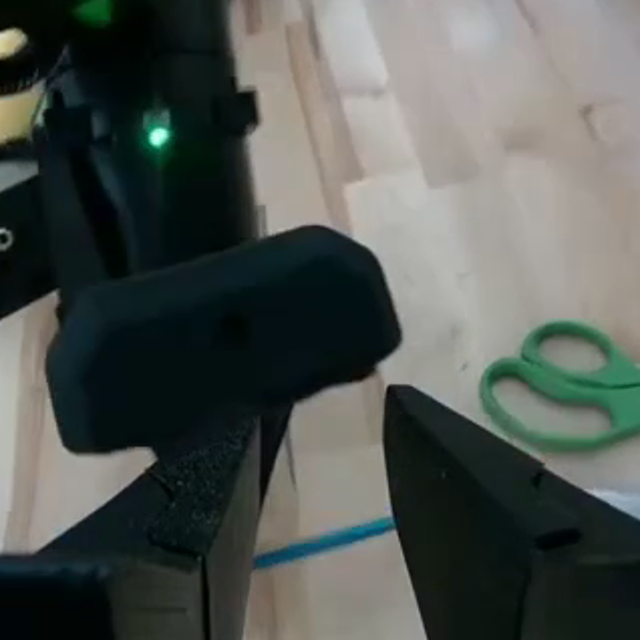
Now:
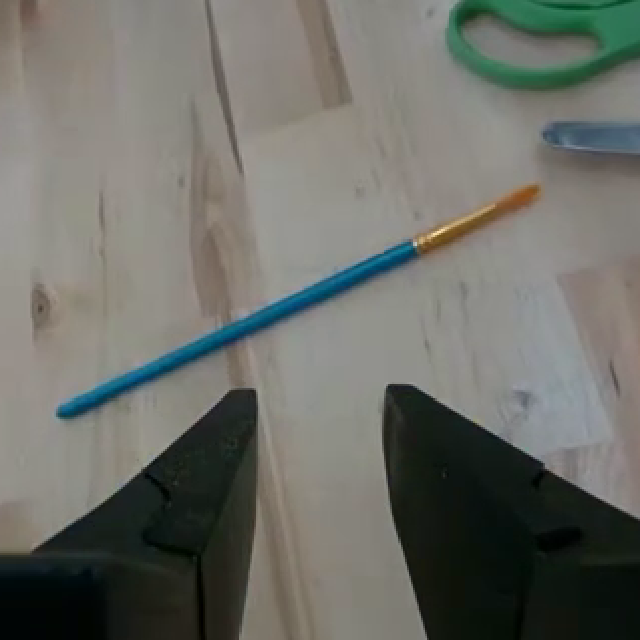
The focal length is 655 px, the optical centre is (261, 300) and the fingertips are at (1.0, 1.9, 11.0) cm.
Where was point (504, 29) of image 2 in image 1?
[531, 393]
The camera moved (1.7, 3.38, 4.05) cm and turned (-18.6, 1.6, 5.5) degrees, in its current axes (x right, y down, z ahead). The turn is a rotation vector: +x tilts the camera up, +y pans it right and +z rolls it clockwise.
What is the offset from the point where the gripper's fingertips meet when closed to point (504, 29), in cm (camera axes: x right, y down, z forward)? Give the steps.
Same point in image 1: (531, 393)
Lens distortion: small
Without the rotation = (531, 393) rotated by (18.6, -1.6, -5.5) degrees = (511, 153)
Shift in y = 153 - 29 = 124 px
Pixels from centre = 153 - 300 = -147 px
Depth = (focal length × move down - pixels from centre × move ahead) / shift = (655 × 3.38 - (-147) × 4.05) / 124 = (2213.9 - (-595.35)) / 124 = 2809.25 / 124 = 22.7 cm
Right of the camera ≈ 8.5 cm
Down from the camera ≈ -9.5 cm
From the fingertips = (right, down, depth) - fingertips = (8.5, -9.5, 22.7) - (1.0, 1.9, 11.0) = (7.5, -11.4, 11.7) cm
Between the fingers? no
